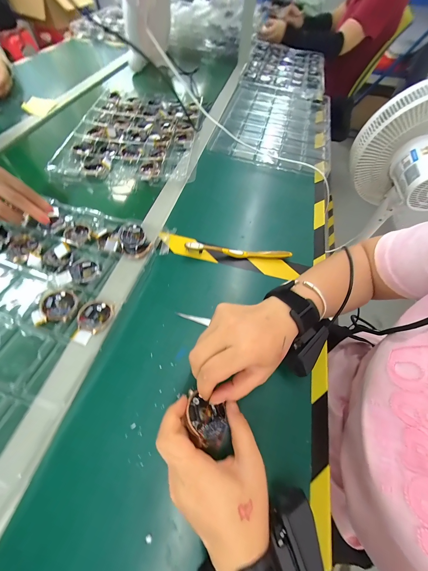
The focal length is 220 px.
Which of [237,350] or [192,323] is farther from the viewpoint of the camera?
[192,323]

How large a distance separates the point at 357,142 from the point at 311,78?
0.409 metres

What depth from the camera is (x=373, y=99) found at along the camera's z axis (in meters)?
1.825

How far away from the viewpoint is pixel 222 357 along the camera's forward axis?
0.194 meters

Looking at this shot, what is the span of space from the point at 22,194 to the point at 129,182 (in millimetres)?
199

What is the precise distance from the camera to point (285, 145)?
54.4cm

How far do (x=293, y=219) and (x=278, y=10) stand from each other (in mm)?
1780

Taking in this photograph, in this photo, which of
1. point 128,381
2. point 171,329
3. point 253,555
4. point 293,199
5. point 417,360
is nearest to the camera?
point 253,555

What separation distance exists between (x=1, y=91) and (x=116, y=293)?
0.794 metres

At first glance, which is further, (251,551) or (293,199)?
(293,199)

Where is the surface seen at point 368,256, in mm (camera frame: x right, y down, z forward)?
(209, -39, 294)

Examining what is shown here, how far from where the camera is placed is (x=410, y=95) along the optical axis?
0.494 m

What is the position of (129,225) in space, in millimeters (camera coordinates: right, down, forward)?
(-143, -103, 368)

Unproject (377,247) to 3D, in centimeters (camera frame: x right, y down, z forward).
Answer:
(21.6, -5.0, 28.6)

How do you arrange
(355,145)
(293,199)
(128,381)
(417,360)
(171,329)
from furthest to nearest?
(355,145) > (293,199) > (171,329) > (128,381) > (417,360)

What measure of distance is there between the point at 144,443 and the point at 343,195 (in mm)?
1772

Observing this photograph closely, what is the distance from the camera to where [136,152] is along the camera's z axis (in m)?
0.513

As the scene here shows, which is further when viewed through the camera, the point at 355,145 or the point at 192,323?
the point at 355,145

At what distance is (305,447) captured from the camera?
0.817 feet

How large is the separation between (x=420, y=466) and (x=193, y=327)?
0.255 m

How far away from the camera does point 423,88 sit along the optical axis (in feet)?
1.580

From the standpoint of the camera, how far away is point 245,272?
36.6cm

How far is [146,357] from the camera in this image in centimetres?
28.6
